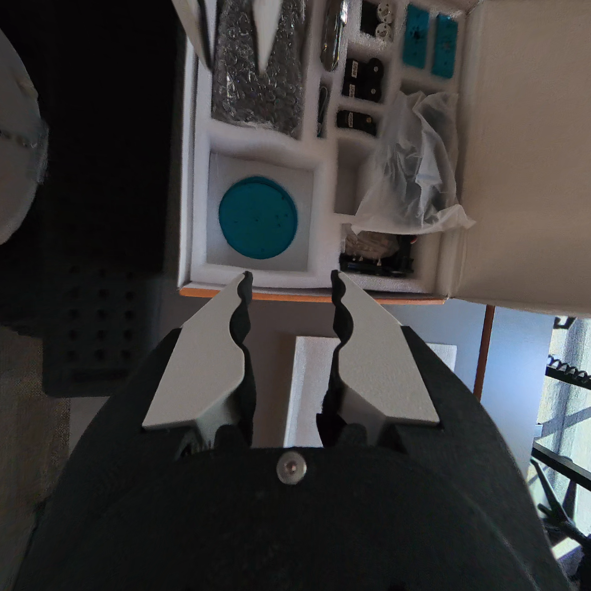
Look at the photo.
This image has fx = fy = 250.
Which is the closer of the two, the point at (107,307) or the point at (179,518)?
Answer:
point at (179,518)
Estimate the camera's range to the point at (214,340). In millimetres, please.
Answer:
87
Can you tell me whether the point at (478,332) or the point at (319,150) is closer to the camera?
Answer:
point at (319,150)
Find the depth of the point at (191,221). In millimetres, please.
Answer:
226
